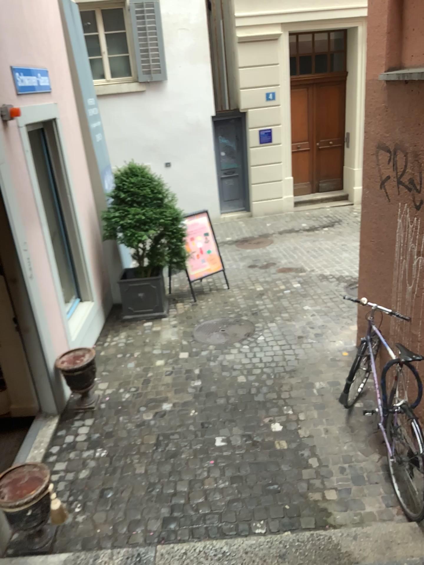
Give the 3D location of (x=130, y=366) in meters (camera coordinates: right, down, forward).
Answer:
(-0.82, 0.91, 4.81)

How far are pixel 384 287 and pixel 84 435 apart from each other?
2.68 m

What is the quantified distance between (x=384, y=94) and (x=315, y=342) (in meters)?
2.48

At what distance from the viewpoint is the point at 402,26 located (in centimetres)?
326

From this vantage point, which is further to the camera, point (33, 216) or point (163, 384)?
point (163, 384)

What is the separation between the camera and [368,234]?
3729mm

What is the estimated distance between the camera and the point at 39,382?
403 cm

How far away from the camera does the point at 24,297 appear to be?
12.4ft

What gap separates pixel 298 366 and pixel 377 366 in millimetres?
1053

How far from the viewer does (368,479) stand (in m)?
3.17

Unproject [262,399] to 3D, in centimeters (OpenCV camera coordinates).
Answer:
(45, 106, 409)

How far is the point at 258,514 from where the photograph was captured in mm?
2998

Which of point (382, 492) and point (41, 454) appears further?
point (41, 454)

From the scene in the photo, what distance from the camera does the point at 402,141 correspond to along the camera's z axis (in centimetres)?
317

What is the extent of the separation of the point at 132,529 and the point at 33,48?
3998 millimetres

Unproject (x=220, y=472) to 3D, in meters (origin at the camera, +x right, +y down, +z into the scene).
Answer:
(0.07, 1.39, 3.36)

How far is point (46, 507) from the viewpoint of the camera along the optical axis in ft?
9.38

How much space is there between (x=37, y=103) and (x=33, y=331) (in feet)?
6.70

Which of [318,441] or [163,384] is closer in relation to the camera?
[318,441]

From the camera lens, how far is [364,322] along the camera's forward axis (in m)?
4.11

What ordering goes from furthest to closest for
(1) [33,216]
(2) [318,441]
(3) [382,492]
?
(1) [33,216], (2) [318,441], (3) [382,492]

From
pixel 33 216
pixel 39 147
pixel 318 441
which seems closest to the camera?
pixel 318 441

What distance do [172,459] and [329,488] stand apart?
3.74 feet
